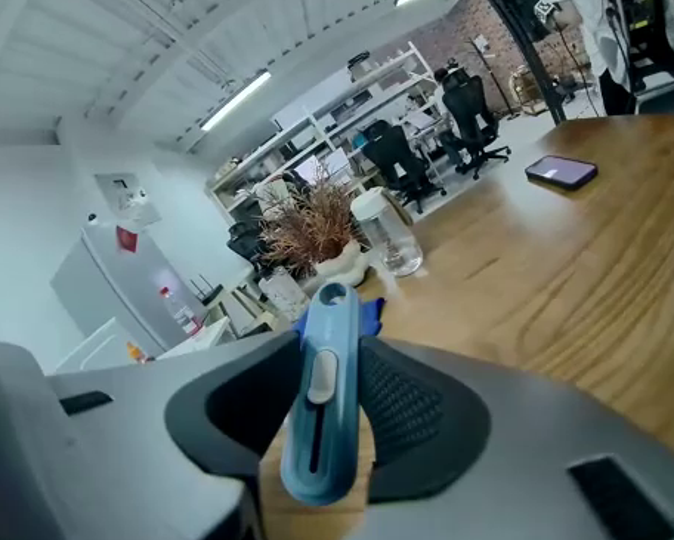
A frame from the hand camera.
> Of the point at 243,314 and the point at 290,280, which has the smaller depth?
the point at 290,280
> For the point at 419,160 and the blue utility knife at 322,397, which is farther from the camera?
the point at 419,160
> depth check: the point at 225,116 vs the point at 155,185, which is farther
the point at 225,116
